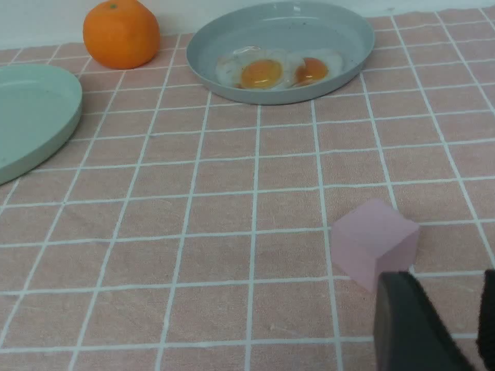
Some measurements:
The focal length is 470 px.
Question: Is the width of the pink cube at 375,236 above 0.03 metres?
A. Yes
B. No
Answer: A

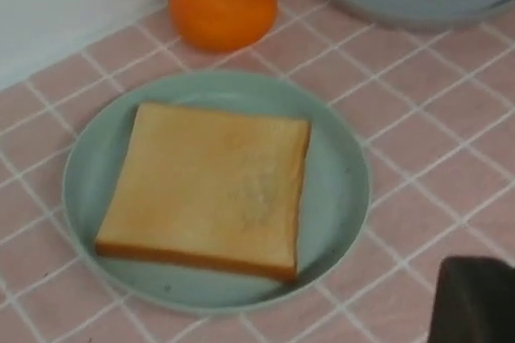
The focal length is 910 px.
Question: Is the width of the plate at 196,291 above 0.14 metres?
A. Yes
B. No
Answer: A

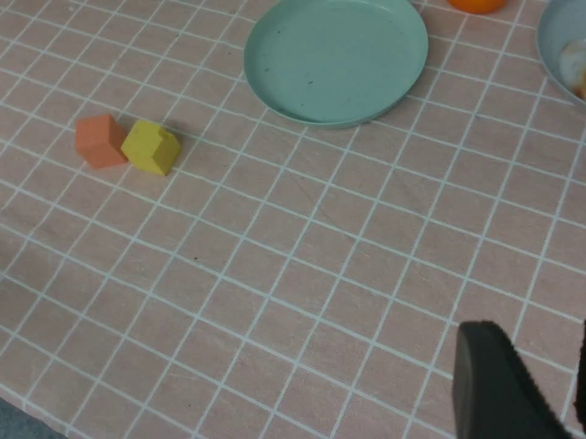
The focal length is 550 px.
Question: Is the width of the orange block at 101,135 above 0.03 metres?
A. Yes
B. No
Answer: A

